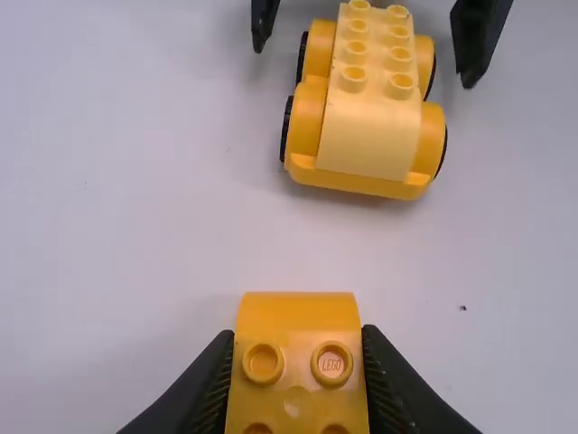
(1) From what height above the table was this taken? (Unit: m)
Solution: 0.112
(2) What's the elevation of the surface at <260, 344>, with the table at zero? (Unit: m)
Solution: 0.028
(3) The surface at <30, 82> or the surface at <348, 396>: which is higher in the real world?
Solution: surface at <348, 396>
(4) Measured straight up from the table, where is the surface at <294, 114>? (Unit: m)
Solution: 0.028
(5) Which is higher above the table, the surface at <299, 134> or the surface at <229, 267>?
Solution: surface at <299, 134>
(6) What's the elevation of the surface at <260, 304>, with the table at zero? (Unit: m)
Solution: 0.021
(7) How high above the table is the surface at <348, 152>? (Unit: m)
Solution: 0.026
